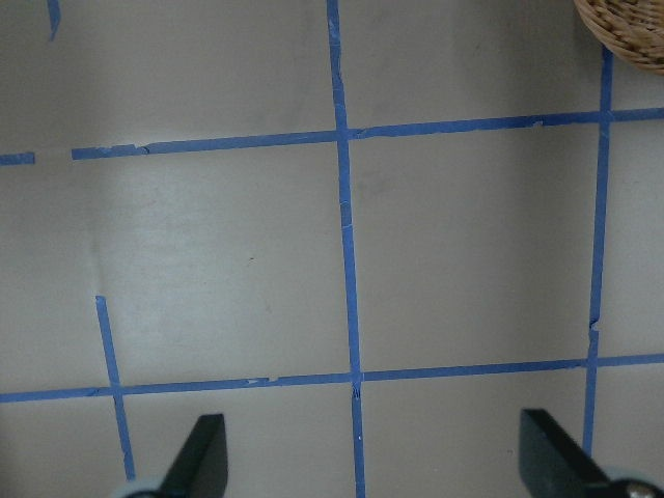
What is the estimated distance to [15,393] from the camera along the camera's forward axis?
49.4cm

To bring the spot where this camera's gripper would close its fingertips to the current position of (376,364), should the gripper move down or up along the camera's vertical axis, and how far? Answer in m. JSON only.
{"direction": "down", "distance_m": 0.058}

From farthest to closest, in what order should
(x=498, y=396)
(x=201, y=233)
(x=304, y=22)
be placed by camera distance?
1. (x=498, y=396)
2. (x=201, y=233)
3. (x=304, y=22)

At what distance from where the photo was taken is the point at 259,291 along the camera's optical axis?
46.7 centimetres

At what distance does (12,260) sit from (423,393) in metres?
0.42

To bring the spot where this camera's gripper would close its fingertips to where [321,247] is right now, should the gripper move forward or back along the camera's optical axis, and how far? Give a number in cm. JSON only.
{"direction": "forward", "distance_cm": 29.6}

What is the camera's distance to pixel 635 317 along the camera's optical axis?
470mm

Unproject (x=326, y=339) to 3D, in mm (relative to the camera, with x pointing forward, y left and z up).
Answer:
(477, 8, -90)

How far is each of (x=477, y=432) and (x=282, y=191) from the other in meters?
0.32

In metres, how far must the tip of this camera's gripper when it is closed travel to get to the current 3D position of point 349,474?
0.39

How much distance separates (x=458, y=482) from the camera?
0.51m

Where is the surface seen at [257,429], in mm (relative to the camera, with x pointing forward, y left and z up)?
(499, 79, -186)

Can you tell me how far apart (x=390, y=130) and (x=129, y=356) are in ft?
1.11

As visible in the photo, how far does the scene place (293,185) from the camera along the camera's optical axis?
17.47 inches

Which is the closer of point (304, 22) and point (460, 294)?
point (304, 22)

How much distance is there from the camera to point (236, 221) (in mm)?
452

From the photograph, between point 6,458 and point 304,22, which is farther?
point 6,458

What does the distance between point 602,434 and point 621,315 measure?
0.13m

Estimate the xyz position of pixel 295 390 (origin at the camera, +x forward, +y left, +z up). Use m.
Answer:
(0.489, 0.040, -0.144)

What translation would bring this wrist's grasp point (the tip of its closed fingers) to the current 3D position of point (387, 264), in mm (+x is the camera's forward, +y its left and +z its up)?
(299, -39, 43)

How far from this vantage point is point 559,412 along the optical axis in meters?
0.49

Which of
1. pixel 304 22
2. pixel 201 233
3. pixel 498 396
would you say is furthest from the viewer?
pixel 498 396

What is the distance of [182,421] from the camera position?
0.50 metres

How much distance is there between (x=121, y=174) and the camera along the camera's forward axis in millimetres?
443

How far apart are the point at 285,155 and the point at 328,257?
0.10 metres

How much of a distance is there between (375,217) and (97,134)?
0.865 feet
